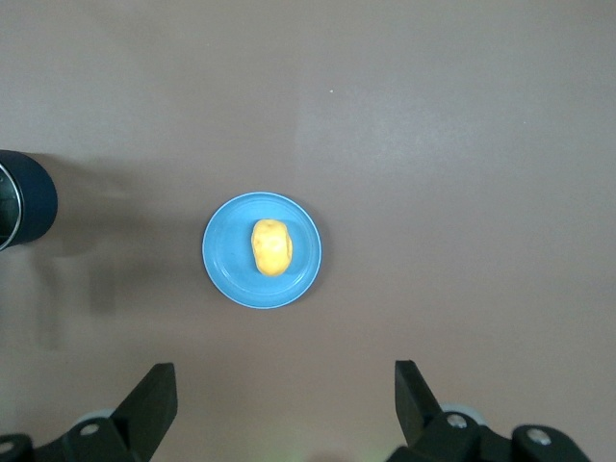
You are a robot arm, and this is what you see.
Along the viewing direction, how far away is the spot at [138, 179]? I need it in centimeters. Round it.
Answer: 63 cm.
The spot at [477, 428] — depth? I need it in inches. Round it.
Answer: 4 in.
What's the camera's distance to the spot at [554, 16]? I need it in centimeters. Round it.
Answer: 56 cm.
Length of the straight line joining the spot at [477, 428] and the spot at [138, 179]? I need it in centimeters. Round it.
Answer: 64 cm.
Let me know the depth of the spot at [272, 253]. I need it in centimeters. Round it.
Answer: 59 cm.
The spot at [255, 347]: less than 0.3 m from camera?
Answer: No.
